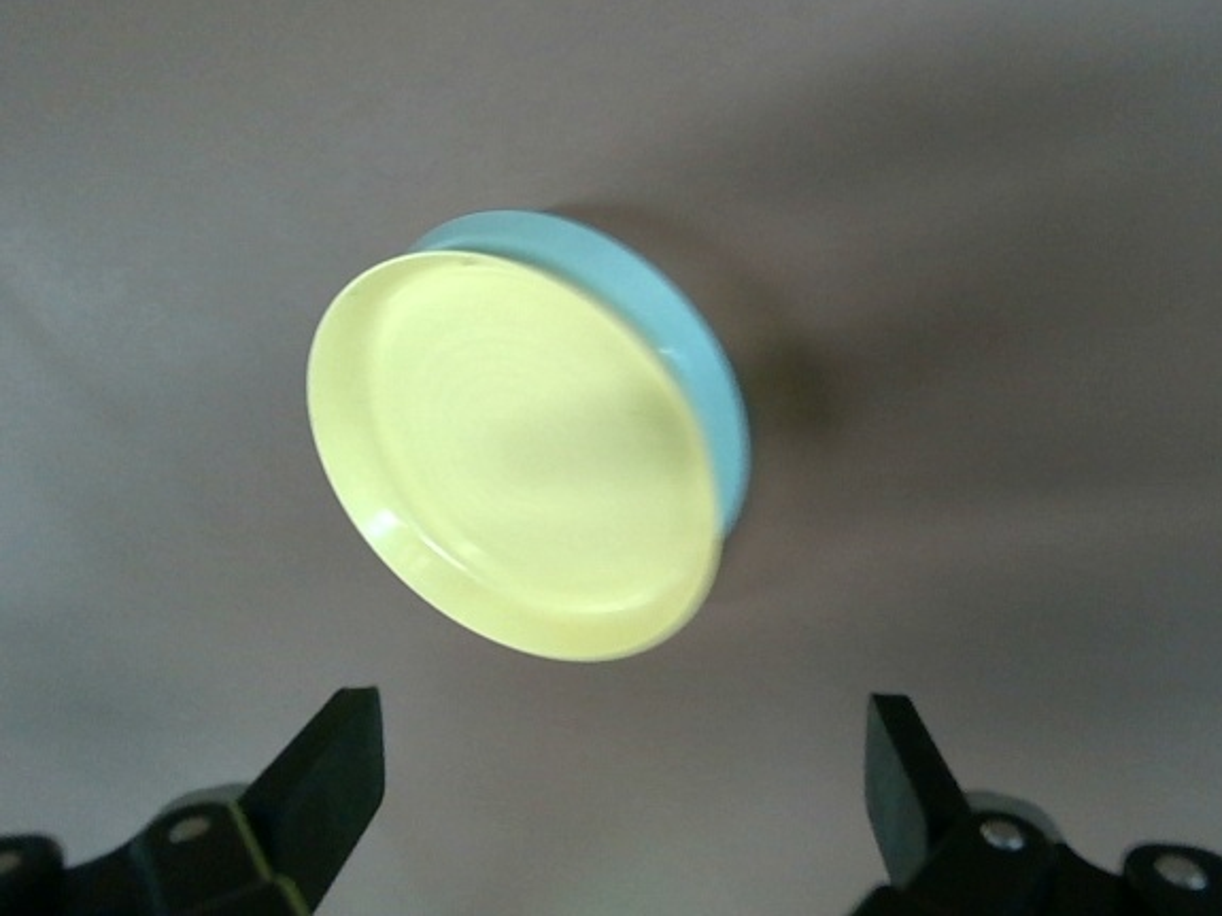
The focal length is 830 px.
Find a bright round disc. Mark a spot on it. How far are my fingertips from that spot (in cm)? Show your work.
Where the fingertips would meet: at (631, 708), depth ≈ 16.4 cm
Bright round disc: at (513, 449), depth ≈ 32.5 cm
Ahead = object depth - fingertip depth = 32.5 - 16.4 = 16.1 cm
Right of the fingertips ≈ -5.7 cm
Down from the fingertips ≈ -4.4 cm
Distance = √(ahead² + right² + down²) = √(16.1² + (-5.7)² + (-4.4)²) = 17.6 cm
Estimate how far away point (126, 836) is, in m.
0.761
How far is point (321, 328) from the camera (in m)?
0.309
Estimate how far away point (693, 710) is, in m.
0.405
